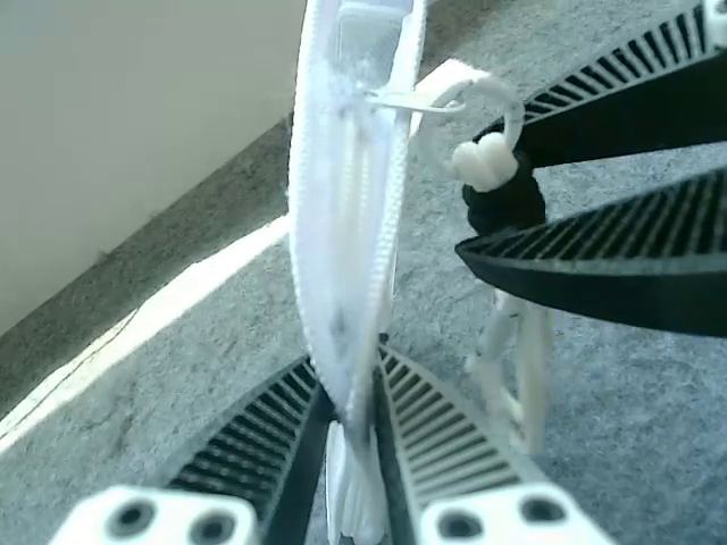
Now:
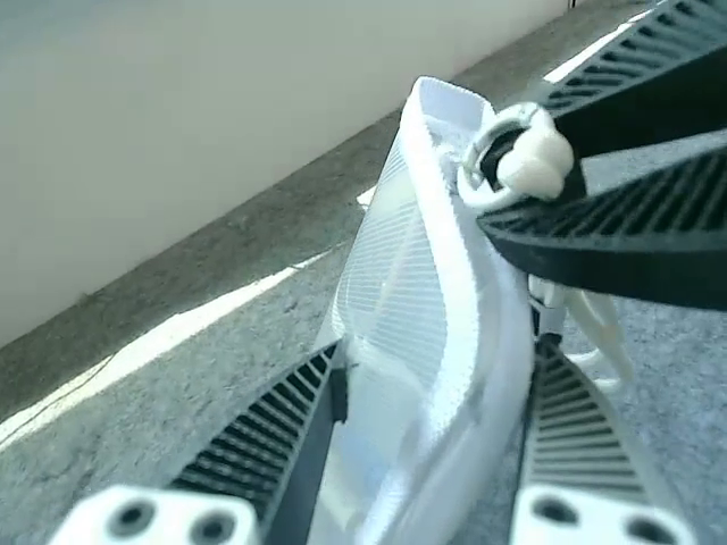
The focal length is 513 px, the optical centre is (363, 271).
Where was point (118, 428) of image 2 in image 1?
[152, 375]
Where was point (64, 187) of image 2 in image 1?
[66, 148]
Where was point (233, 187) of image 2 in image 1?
[234, 132]
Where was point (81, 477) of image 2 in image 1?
[122, 422]
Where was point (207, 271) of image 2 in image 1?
[218, 219]
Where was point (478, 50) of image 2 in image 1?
out of view
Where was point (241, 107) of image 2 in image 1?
[231, 45]
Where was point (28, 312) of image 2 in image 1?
[52, 275]
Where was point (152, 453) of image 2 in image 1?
[186, 395]
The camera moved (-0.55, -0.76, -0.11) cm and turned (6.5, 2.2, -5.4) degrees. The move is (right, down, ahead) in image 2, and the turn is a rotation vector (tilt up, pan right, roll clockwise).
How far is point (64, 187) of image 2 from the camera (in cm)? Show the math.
Match in image 1: (66, 148)
Lens distortion: small
With the camera's turn undone = (66, 148) rotated by (-6.5, -2.2, 5.4) degrees = (57, 178)
Parallax in y = 178 − 187 = -9 px, too small to triangulate
Depth ≈ 45.8 cm
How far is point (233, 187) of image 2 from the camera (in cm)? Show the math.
Match in image 1: (234, 132)
Lens distortion: small
With the camera's turn undone = (234, 132) rotated by (-6.5, -2.2, 5.4) degrees = (227, 180)
Parallax in y = 180 − 187 = -7 px, too small to triangulate
Depth ≈ 54.5 cm
